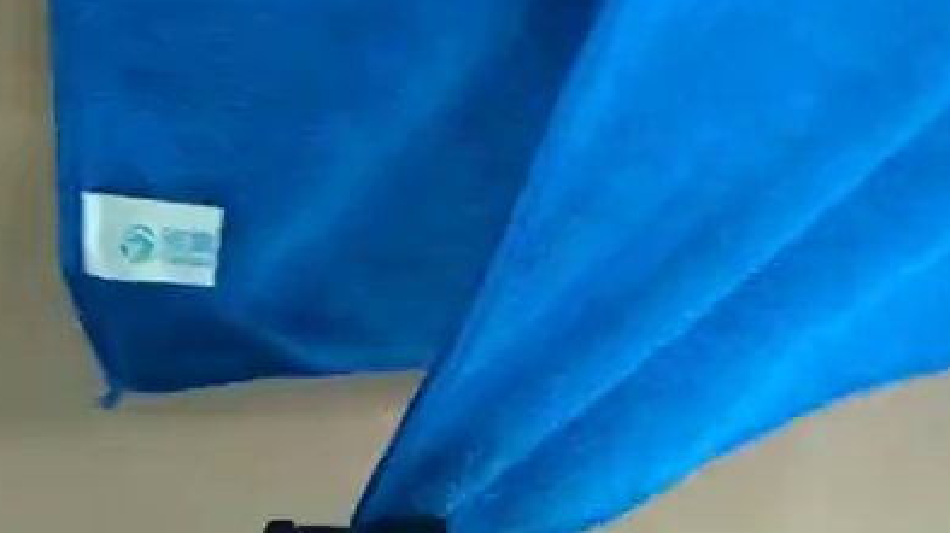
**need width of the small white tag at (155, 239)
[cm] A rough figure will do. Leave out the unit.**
2

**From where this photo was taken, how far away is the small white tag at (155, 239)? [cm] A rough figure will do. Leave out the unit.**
24

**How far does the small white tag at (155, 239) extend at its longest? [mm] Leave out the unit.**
34

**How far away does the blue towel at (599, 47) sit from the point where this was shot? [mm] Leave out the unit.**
229

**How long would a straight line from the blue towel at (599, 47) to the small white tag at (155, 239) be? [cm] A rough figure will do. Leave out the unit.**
12

